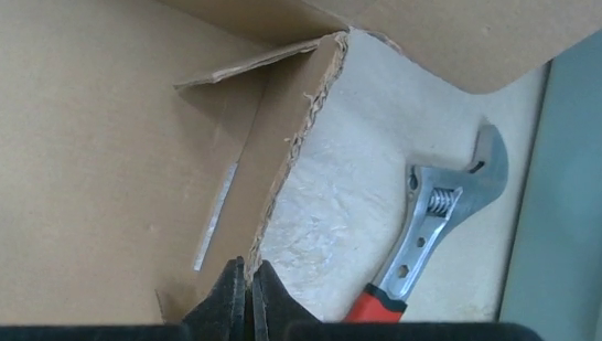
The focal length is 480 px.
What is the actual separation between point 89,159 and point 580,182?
0.272 m

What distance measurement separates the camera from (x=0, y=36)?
0.651ft

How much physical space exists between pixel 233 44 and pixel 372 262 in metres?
0.156

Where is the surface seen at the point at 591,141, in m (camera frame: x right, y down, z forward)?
(0.166, -0.017, 0.289)

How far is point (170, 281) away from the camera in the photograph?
0.782ft

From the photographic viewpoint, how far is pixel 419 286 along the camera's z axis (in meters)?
0.316

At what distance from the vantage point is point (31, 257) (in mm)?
214

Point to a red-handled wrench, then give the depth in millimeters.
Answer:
[425,224], 299 millimeters

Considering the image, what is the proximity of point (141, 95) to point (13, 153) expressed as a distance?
6.4 centimetres

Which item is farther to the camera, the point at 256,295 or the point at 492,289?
the point at 492,289

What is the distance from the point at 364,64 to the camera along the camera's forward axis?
0.281 metres

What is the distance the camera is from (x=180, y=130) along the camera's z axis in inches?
9.10

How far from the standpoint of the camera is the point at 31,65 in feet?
0.669

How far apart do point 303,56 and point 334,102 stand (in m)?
0.075

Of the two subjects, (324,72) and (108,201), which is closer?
(324,72)

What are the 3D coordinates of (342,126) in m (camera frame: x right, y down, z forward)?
(0.023, -0.026, 0.281)

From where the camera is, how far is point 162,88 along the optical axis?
0.225 metres

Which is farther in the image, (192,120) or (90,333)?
(192,120)
